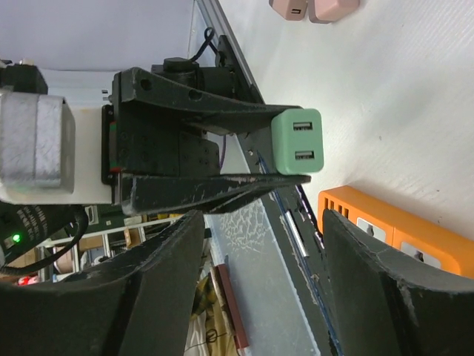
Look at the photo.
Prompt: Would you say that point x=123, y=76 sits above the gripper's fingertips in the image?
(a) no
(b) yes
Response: b

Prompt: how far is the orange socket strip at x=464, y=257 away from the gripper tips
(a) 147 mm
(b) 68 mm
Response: a

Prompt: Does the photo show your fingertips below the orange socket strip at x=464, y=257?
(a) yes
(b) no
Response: b

